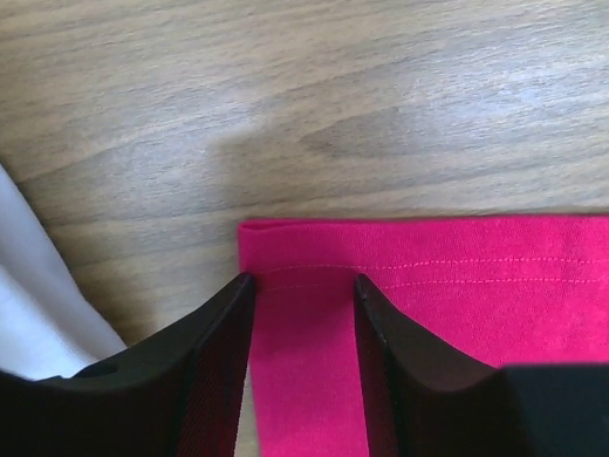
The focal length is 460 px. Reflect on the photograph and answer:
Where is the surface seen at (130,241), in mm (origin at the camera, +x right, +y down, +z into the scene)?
(-56, 4, 150)

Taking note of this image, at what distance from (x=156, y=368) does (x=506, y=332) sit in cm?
12.8

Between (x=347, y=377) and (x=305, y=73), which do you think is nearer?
(x=305, y=73)

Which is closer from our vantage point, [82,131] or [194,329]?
[194,329]

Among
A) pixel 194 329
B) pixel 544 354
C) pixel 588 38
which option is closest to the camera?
pixel 194 329

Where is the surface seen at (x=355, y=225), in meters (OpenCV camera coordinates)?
(0.016, -0.001, 0.148)

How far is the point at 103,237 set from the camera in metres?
0.15

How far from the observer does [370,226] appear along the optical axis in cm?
14.8

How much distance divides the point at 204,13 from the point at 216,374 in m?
0.10

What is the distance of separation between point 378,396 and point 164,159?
98mm

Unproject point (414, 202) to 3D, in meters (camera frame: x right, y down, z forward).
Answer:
(0.036, -0.009, 0.148)

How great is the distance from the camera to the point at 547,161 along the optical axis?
145mm

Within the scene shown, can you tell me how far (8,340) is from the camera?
125mm

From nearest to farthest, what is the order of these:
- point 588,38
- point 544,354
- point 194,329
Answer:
point 194,329 → point 588,38 → point 544,354

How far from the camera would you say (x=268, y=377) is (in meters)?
0.16

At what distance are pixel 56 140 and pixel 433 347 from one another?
0.408 feet

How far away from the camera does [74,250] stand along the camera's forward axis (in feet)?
0.49

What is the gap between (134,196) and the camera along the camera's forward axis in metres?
0.15

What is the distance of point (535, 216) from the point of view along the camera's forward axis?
14.9cm

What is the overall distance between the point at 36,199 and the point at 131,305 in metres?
0.04

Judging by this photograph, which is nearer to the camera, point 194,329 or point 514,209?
point 194,329

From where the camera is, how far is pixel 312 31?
0.438 feet
